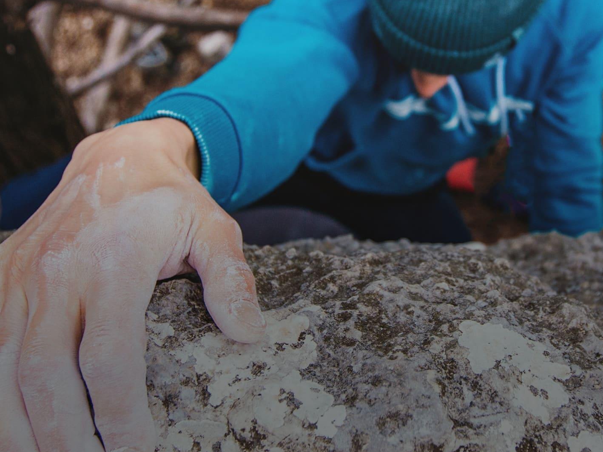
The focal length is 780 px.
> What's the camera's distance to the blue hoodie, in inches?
30.4 inches or so.
